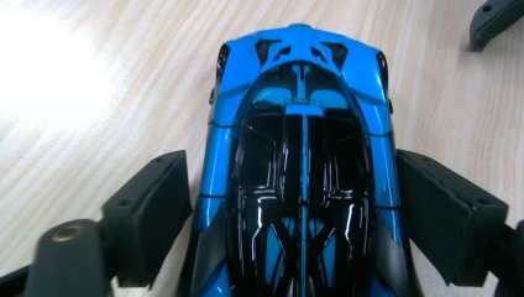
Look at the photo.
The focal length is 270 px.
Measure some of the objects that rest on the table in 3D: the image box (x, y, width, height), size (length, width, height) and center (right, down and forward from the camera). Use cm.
- black plastic part: [103, 151, 89, 136], [4.3, 1.2, 3.8], [-3.3, 2.0, 8.5] cm

